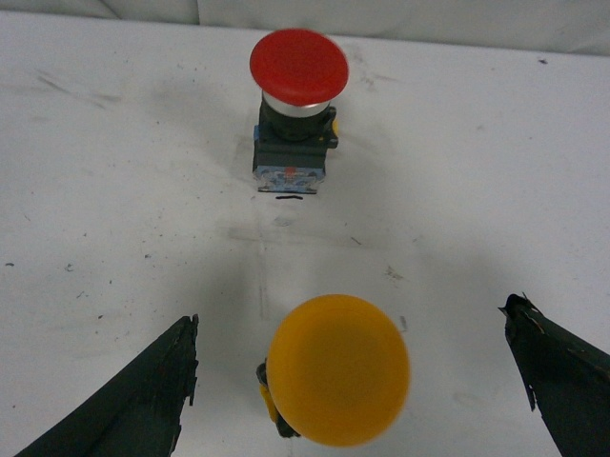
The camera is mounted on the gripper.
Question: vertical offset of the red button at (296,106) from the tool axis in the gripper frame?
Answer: Shift 3.9 cm up.

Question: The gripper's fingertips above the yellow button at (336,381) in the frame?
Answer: Yes.

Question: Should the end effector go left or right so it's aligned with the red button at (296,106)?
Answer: The answer is left.

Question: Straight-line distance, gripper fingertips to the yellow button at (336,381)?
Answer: I'd put it at 1.6 cm.

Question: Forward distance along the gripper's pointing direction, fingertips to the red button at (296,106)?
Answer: The red button at (296,106): 7.5 cm.

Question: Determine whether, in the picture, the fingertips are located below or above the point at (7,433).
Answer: The fingertips appear above the point at (7,433) in the picture.

